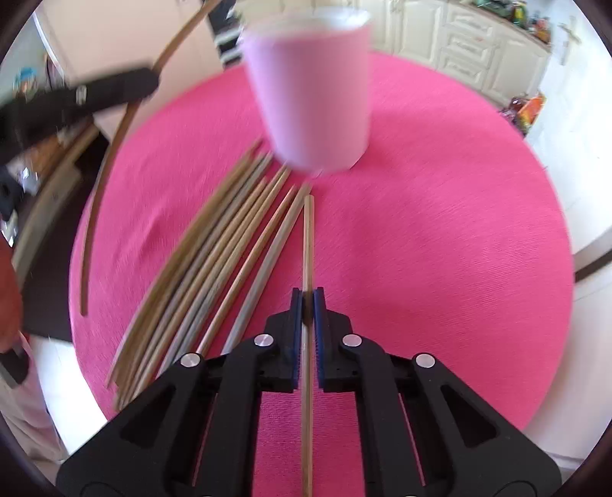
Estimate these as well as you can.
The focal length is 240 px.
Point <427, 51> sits 126.2 cm from the camera.
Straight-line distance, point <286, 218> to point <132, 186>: 18.8 cm.
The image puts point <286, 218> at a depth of 15.4 cm.
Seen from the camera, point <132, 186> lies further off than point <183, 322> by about 7.2 cm.
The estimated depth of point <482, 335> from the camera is 10.5 cm.
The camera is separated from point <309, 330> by 11.4 cm.
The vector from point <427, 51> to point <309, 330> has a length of 212.7 cm.
